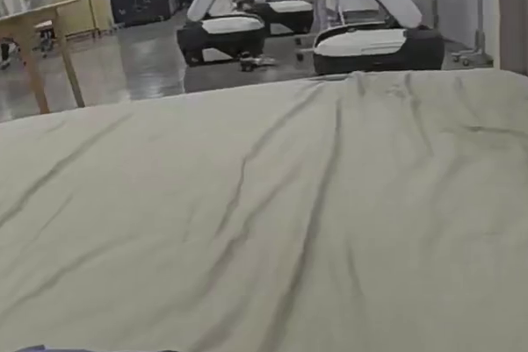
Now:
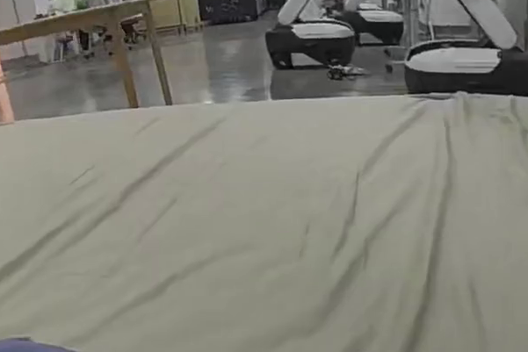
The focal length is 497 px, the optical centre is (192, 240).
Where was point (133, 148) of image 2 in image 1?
[35, 153]
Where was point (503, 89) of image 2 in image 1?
[404, 65]
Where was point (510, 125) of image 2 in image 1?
[403, 97]
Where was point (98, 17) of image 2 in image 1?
[9, 26]
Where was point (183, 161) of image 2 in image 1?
[81, 160]
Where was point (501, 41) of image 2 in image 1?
[406, 21]
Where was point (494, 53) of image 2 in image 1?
[400, 33]
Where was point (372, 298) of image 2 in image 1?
[251, 270]
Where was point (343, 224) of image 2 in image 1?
[227, 205]
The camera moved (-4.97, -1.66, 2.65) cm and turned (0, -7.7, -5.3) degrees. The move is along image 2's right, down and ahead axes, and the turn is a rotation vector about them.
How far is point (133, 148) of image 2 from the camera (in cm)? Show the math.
Same point in image 1: (35, 153)
Lens distortion: too large to triangulate
Estimated depth ≈ 95.7 cm
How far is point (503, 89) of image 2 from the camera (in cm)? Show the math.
Same point in image 1: (404, 65)
Lens distortion: too large to triangulate
Estimated depth ≈ 210.6 cm
